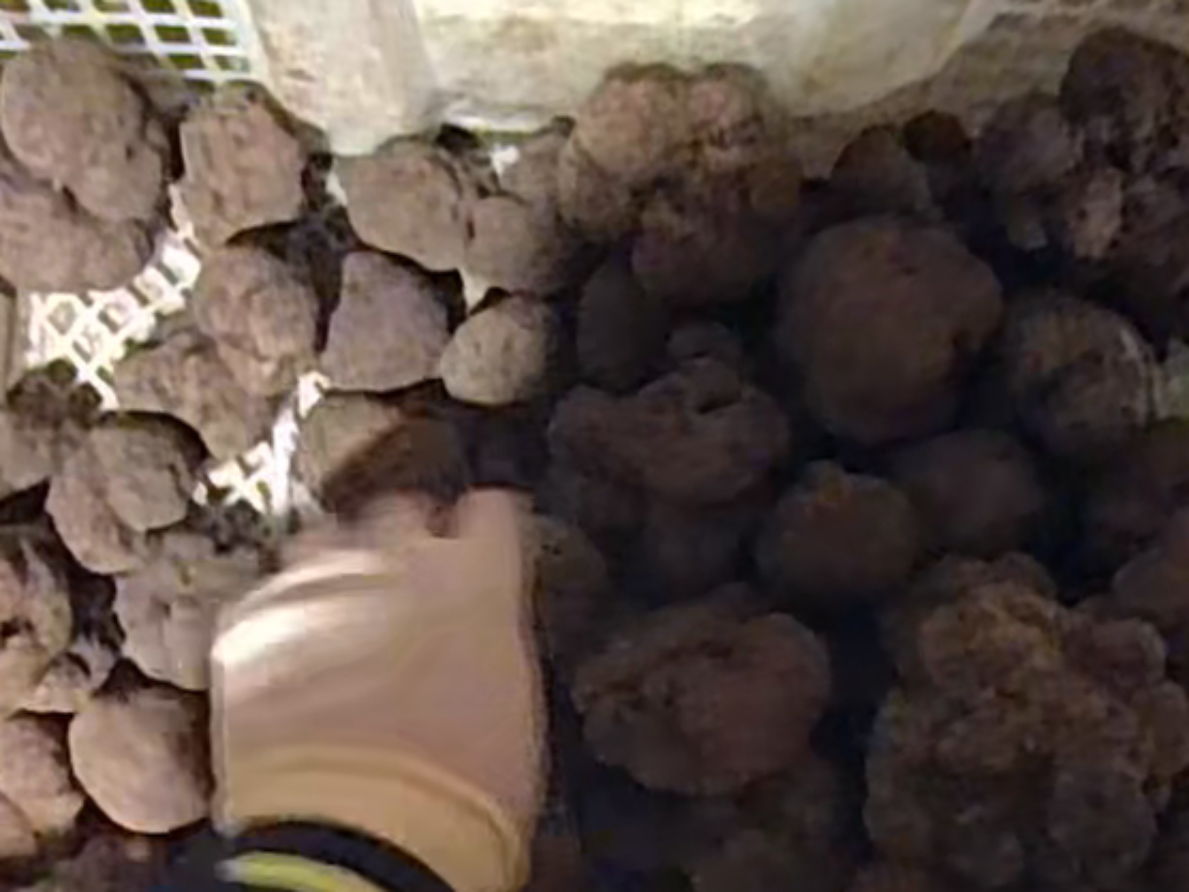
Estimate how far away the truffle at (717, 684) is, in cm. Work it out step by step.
Edges: (570, 695), (831, 695)
Real size ≈ 8.0 cm
Apparent size = 831 - 570 = 261 px
Focal length ≈ 1590 px
Depth = focal length · real size / apparent size = 1590 · 8.0 / 261 = 48.7 cm
